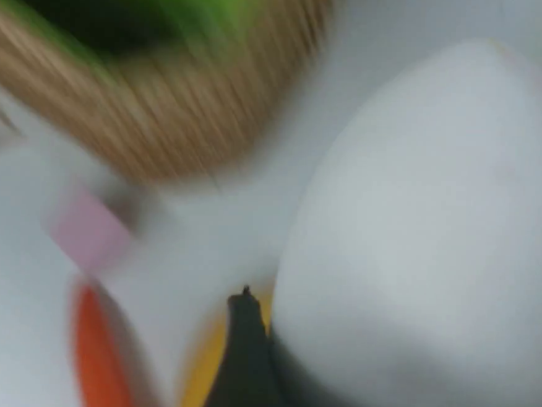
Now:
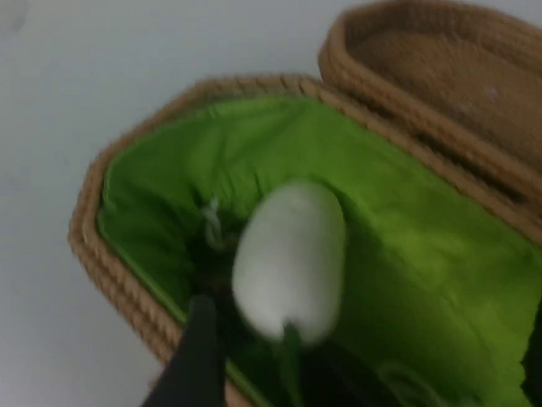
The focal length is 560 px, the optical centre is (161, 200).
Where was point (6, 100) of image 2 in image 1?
out of view
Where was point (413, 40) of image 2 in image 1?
out of view
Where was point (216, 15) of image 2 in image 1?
out of view
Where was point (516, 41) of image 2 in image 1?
out of view
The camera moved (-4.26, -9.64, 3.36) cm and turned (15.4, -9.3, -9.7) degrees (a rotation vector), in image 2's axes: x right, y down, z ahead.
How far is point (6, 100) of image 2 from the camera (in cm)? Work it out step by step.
Match in image 1: out of view, so can't triangulate
Depth by eye ≈ 55.1 cm
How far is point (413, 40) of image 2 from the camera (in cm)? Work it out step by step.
Match in image 1: out of view, so can't triangulate
Depth by eye ≈ 39.1 cm
